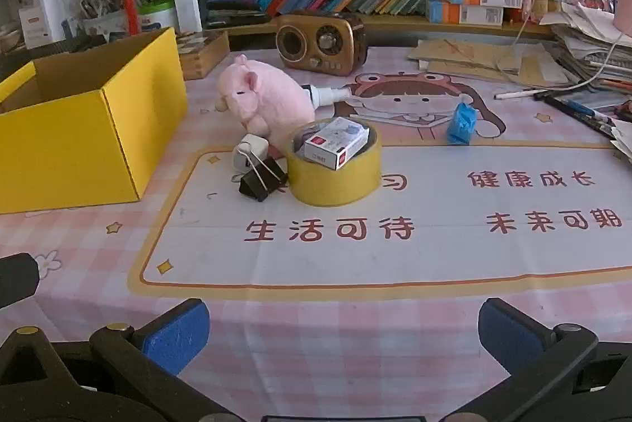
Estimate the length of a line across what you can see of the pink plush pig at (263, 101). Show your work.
Actual size ≈ 6.5 cm
Edge pixels: (245, 126), (285, 73)
Size in the image = √((285 - 245)² + (126 - 73)²) = 66 px
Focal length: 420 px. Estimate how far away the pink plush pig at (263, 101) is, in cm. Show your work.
Distance = focal length · actual size / size in the image = 420 · 6.5 / 66 = 41.4 cm
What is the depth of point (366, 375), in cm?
27.4
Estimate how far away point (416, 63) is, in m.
0.634
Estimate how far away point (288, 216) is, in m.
0.346
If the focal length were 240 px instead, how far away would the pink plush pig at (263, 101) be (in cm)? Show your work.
Distance = focal length · actual size / size in the image = 240 · 6.5 / 66 = 23.6 cm
